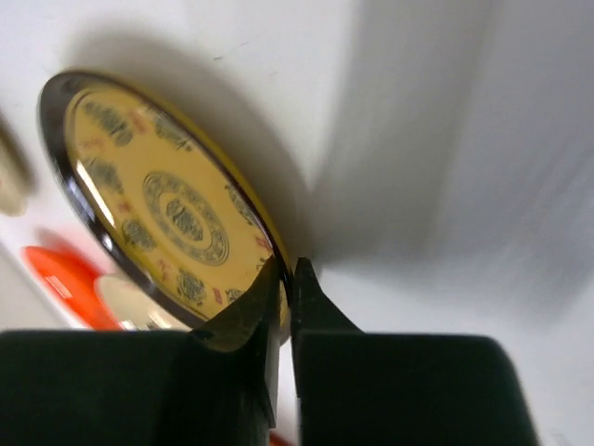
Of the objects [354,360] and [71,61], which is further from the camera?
[71,61]

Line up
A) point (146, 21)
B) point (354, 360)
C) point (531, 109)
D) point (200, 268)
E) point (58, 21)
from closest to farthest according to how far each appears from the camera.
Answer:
point (354, 360) → point (531, 109) → point (146, 21) → point (58, 21) → point (200, 268)

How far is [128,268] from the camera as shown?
8.71 inches

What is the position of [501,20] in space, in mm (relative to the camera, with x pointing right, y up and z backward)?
(39, 39, -71)

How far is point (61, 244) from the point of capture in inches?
12.92

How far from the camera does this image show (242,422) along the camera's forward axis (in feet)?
0.198

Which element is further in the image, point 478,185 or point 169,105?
point 169,105

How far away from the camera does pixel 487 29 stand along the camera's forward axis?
0.073 meters

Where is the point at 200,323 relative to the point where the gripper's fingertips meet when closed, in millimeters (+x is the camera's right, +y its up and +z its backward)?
(-57, -42, -66)

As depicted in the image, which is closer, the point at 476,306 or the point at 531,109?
the point at 531,109

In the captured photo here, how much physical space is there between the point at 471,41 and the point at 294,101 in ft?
0.163

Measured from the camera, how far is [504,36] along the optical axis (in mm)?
73

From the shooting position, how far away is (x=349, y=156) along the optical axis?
109mm

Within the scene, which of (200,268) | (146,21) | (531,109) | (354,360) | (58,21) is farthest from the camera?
(200,268)

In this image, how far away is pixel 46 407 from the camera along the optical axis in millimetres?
30

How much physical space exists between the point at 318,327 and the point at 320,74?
0.065 metres

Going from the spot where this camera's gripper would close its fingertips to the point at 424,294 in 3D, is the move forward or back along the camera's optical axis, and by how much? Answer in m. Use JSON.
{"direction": "back", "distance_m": 0.021}

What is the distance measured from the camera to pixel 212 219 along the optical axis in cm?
15.7

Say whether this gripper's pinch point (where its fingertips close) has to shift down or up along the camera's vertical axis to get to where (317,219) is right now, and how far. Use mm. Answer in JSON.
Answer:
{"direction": "up", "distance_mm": 19}

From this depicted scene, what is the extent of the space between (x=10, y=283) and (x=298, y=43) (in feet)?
2.110

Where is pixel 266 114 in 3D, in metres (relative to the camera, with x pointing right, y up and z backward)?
(-0.012, 0.034, -0.116)

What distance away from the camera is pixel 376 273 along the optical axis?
0.443ft

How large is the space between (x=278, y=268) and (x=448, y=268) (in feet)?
0.189

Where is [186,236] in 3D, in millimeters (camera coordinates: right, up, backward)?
(-58, -8, -179)

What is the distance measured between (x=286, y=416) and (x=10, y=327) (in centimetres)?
68.9

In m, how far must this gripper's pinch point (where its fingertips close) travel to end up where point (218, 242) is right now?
0.038
